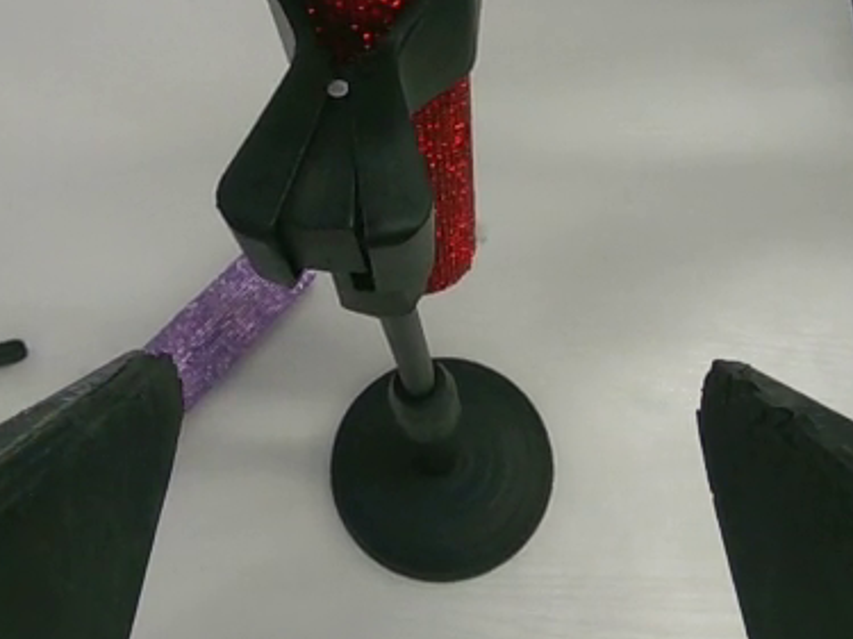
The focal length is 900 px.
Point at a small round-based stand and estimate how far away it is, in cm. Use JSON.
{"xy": [442, 467], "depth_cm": 42.8}
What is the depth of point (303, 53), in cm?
16.8
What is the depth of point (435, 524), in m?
0.421
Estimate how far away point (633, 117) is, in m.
0.522
